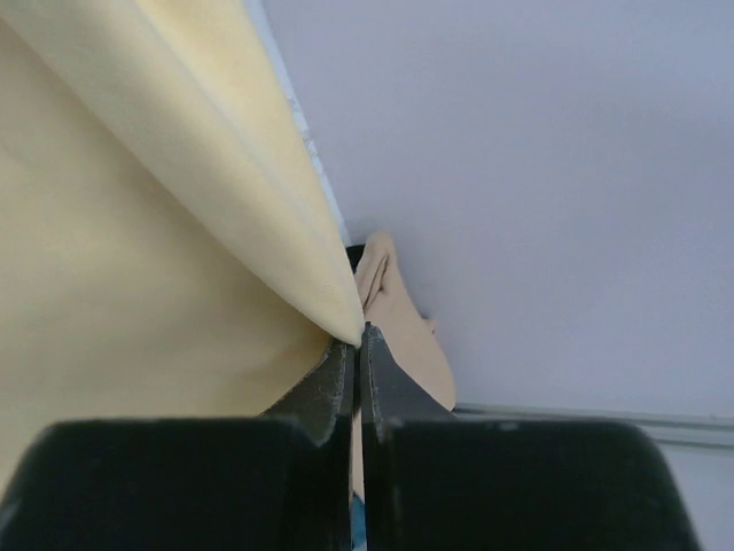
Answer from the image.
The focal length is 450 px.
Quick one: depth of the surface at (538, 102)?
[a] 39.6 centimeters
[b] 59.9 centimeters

a

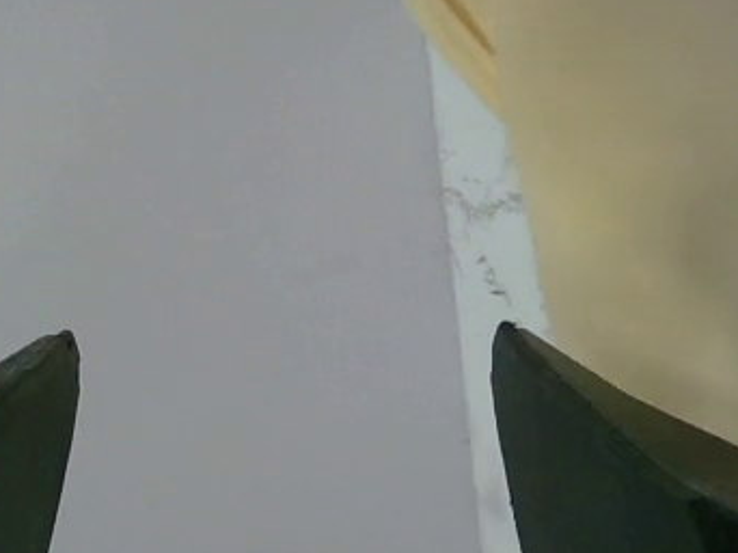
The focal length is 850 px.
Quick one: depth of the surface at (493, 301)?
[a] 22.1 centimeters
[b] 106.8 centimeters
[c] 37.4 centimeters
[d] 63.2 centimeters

c

